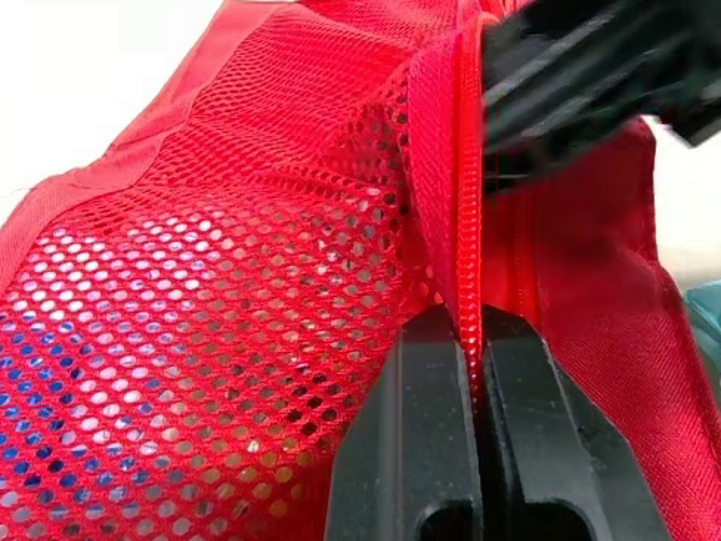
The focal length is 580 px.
the zipper at pixel [464, 207] depth (from camera) (inches): 3.4
farther target (the surface at [96, 390], the surface at [500, 321]): surface at [96, 390]
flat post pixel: not in view
the surface at [296, 74] minus the surface at [443, 441] depth (inches): 5.6
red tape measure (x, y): not visible
